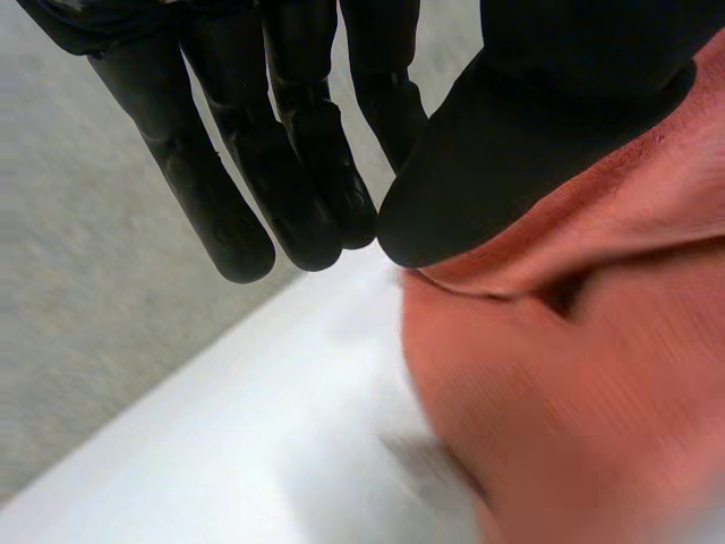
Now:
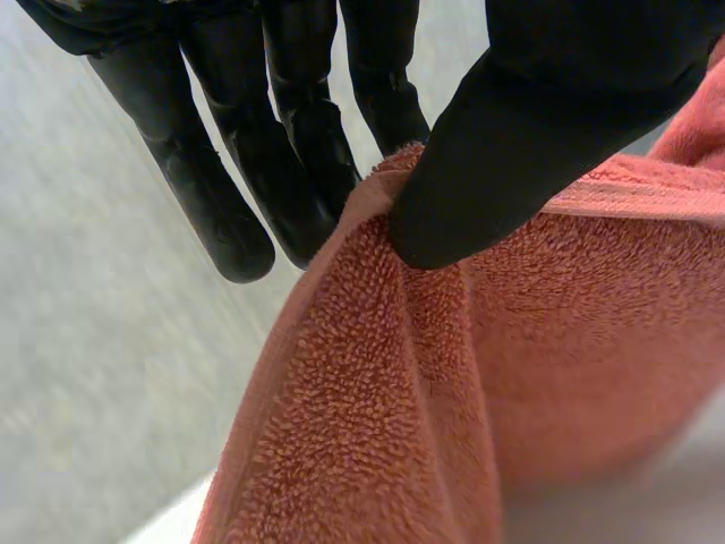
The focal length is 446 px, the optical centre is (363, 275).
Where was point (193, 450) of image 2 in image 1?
[194, 316]
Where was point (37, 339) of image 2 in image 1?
[3, 190]
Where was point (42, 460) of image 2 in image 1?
[31, 323]
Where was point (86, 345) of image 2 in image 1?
[62, 198]
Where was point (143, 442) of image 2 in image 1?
[139, 307]
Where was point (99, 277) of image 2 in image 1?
[66, 119]
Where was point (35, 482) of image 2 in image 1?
[27, 345]
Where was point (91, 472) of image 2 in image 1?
[86, 336]
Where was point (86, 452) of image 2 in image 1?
[78, 316]
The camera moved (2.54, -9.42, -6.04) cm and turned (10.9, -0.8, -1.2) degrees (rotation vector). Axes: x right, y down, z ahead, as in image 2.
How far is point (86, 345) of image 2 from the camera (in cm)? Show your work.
Same point in image 1: (62, 198)
Lens distortion: small
With the camera's turn undone = (62, 198) rotated by (-10.9, 0.8, 1.2) degrees = (76, 278)
Disparity in y = 278 - 345 = -67 px
Pixels from centre = 278 - 275 = 3 px
Depth = (focal length × move down - pixels from centre × move ahead) / disparity = (446 × (-9.42) - 3 × (-6.04)) / (-67) = (-4201.32 - (-18.12)) / (-67) = -4183.2 / (-67) = 62.4 cm
